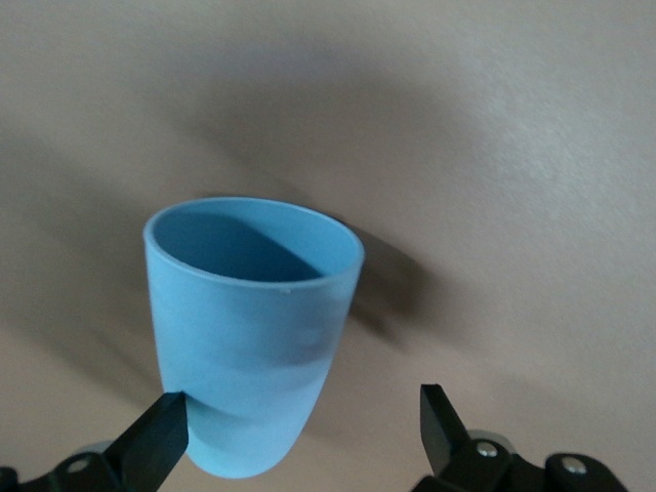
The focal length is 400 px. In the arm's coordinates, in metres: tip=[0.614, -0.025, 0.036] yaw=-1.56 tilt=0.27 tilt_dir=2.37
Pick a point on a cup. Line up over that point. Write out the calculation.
Cup: at (268, 347)
Going straight down, the gripper lands at: (304, 391)
Gap right in the picture ≈ -0.006 m
Gap up in the picture ≈ 0.035 m
Picture right, in the arm's axes = (cos(yaw), sin(yaw)) = (cos(-1.56), sin(-1.56)) = (0.011, -1.000)
Picture up, in the arm's axes = (-sin(yaw), cos(yaw)) = (1.000, 0.011)
Move = gap right × picture right + gap up × picture up = -0.006 × (0.011, -1.000) + 0.035 × (1.000, 0.011) = (0.035, 0.006) m
Goal = tip + move = (0.614, -0.025) + (0.035, 0.006) = (0.649, -0.019) m
Distance to move = √(0.035² + 0.006²) = 0.036 m
Lined up to begin with (within 0.02 m)? 0.036 ≥ 0.02, so no
